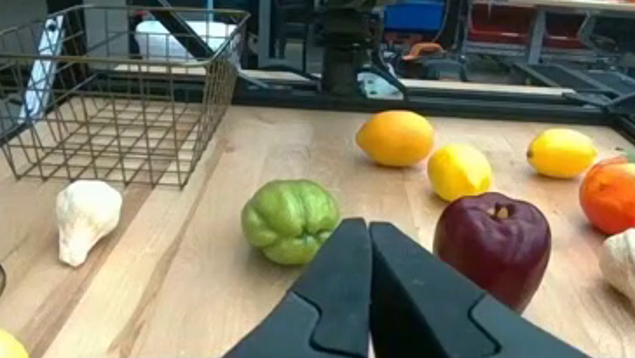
The direction the dark red apple must move sideways to be horizontally centred in the image is left.
Horizontal move in the image needed to bring the tomato-like orange fruit at x=634, y=192 to the dark red apple: left.
Relative to the dark red apple at x=494, y=229, the green pepper at x=288, y=215 is, in the camera's directions, 12.4 cm left, 0.1 cm up and 5.6 cm forward.
